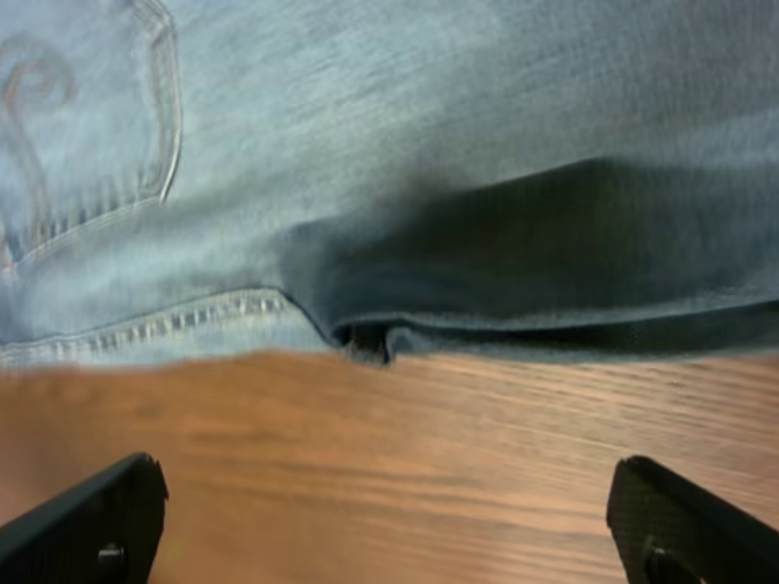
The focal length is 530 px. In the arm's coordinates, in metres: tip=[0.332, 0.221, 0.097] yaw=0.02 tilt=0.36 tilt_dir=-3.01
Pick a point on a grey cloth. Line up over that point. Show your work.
Grey cloth: at (562, 179)
Where the gripper would land: (466, 316)
Gap right in the image: about 0.020 m
Gap up in the image: about 0.036 m
Image right, in the arm's axes = (cos(yaw), sin(yaw)) = (cos(0.02), sin(0.02)) = (1.000, 0.020)
Image up, in the arm's axes = (-sin(yaw), cos(yaw)) = (-0.020, 1.000)
Move = gap right * image right + gap up * image up = 0.020 * (1.000, 0.020) + 0.036 * (-0.020, 1.000) = (0.019, 0.036) m
Target = tip + move = (0.332, 0.221) + (0.019, 0.036) = (0.351, 0.257) m
Distance to move = sqrt(0.019^2 + 0.036^2) = 0.041 m
Already lined up (within 0.02 m)? 0.041 >= 0.02, so no
